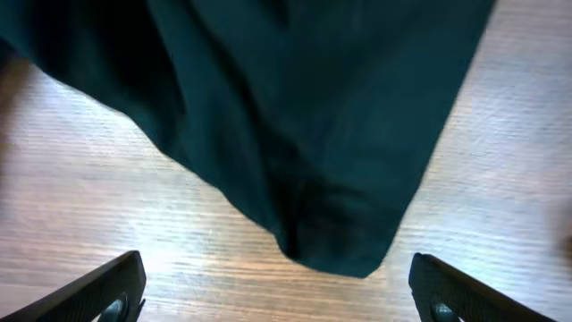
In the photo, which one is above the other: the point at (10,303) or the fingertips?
In the photo, the fingertips are above the point at (10,303).
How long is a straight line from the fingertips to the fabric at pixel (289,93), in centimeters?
It's 7.0 cm.
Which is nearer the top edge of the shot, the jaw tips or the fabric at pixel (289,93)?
The fabric at pixel (289,93) is nearer the top of the shot than the jaw tips.
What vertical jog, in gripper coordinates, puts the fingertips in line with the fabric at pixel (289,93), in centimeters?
It's 4.5 cm up in the gripper's frame.
